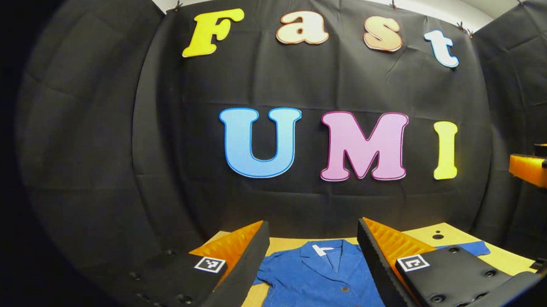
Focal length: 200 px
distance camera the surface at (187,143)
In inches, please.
35.4 in

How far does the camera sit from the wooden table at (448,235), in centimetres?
55.6 cm

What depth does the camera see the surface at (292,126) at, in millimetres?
780 mm

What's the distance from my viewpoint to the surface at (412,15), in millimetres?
592 mm

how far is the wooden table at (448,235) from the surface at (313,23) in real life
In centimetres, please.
128.1 cm

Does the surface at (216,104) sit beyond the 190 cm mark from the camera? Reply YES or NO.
NO

